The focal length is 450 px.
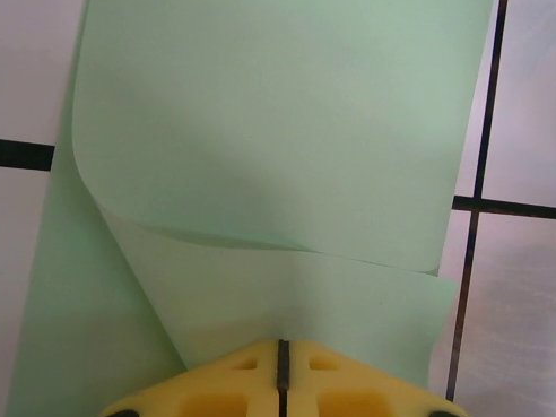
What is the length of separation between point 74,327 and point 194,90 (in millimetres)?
45

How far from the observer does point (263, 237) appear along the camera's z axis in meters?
0.09

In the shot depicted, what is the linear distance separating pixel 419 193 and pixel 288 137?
4.2 cm

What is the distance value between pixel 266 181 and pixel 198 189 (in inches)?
0.57

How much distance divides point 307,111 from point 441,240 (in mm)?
55

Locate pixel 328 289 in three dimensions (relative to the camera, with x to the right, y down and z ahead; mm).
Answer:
(11, 18, 101)

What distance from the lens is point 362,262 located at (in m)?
0.11

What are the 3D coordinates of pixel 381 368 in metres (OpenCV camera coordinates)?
(0.026, 0.040, 0.113)

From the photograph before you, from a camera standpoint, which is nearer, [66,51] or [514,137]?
[66,51]

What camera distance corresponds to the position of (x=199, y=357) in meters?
0.09

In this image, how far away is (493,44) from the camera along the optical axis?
0.12 m

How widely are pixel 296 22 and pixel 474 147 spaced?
0.07 meters

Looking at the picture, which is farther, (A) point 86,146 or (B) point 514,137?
(B) point 514,137

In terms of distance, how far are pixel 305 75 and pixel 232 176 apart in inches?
1.05

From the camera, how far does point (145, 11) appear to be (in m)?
0.07

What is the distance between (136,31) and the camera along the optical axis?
0.07 m

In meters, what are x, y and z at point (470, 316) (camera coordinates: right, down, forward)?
(0.057, 0.032, 0.133)

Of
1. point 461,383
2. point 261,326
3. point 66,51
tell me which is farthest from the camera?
point 461,383

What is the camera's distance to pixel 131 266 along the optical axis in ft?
0.25

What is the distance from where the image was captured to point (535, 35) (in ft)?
0.44

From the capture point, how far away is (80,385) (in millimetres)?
75

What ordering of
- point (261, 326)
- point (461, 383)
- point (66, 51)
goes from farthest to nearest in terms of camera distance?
point (461, 383)
point (261, 326)
point (66, 51)

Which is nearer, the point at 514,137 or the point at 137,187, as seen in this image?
the point at 137,187
